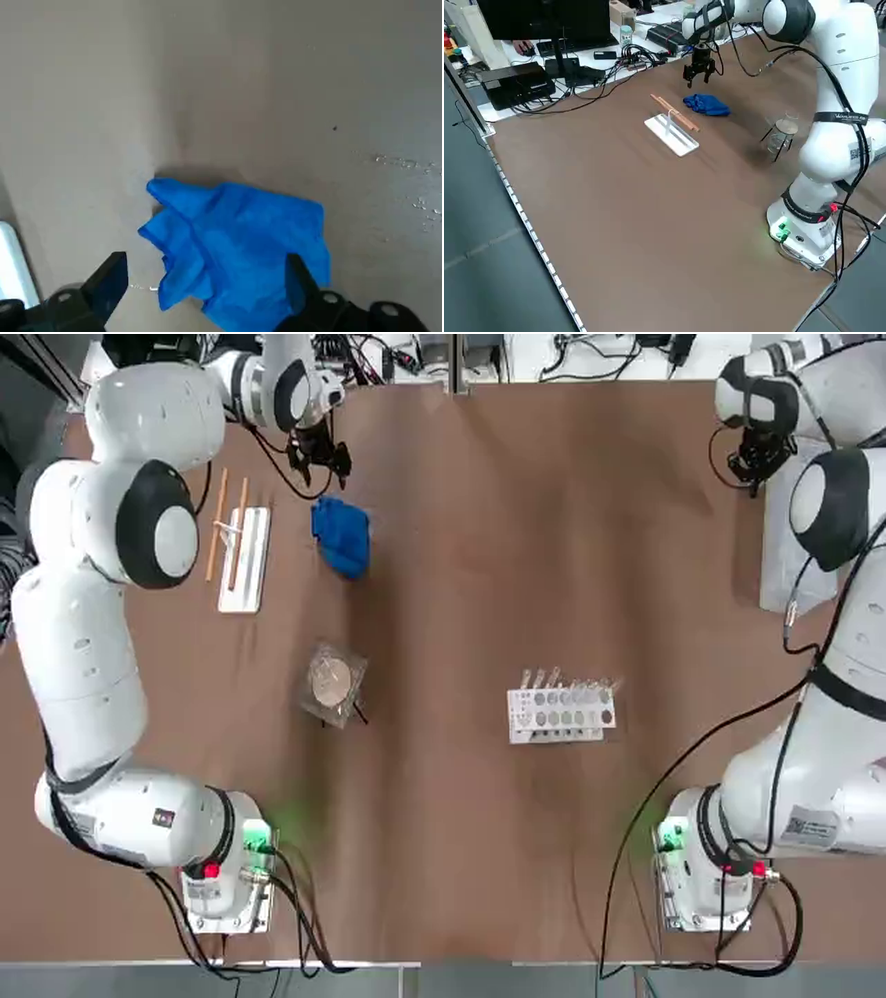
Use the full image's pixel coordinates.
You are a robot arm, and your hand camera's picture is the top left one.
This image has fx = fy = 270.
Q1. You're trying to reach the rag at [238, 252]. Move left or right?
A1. right

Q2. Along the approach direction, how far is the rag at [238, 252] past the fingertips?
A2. 53 millimetres

